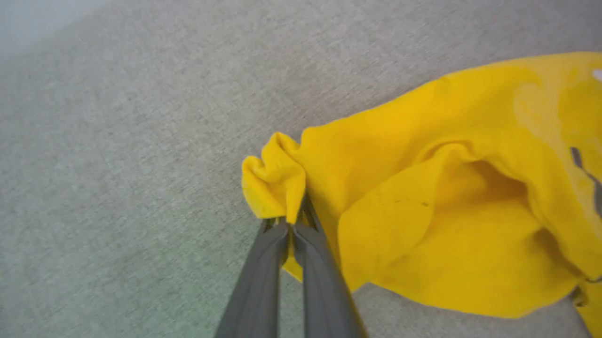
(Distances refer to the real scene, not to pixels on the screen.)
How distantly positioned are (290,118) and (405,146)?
0.062 m

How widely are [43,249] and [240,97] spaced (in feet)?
0.404

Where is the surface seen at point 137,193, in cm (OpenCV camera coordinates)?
(-8.1, 1.4, 11.5)

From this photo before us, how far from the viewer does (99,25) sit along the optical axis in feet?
0.490

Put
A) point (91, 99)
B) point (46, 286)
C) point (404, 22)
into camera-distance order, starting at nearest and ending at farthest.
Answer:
point (46, 286) < point (91, 99) < point (404, 22)

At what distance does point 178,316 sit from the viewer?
100 mm

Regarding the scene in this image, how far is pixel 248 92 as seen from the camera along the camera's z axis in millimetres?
137

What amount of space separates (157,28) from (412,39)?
0.172 m

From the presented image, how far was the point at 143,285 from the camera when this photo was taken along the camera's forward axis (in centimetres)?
10.3

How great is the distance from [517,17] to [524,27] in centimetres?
1.1

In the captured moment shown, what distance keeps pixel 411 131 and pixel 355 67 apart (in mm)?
57

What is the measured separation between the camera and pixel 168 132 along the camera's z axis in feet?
0.415

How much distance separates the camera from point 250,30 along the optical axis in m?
0.153

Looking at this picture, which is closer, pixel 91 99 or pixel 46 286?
pixel 46 286

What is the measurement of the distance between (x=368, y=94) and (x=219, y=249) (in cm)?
11.8

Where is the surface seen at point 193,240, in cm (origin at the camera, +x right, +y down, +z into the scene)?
(-5.0, 3.6, 11.0)

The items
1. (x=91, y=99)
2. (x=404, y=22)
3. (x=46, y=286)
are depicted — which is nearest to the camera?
(x=46, y=286)

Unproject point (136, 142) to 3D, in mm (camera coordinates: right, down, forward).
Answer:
(-88, -12, 124)

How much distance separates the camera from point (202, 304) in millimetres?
102

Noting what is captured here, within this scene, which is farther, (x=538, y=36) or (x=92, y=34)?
(x=538, y=36)

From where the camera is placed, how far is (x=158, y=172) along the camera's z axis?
11.9cm

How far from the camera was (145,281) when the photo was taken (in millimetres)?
104
